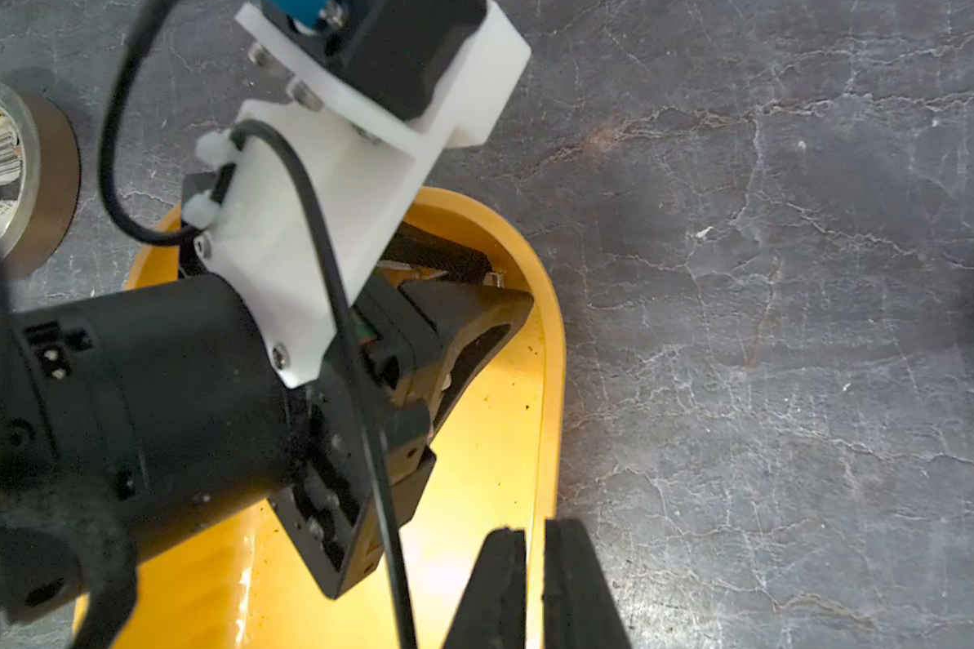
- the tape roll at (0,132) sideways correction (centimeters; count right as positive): -29
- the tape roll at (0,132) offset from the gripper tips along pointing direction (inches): 9
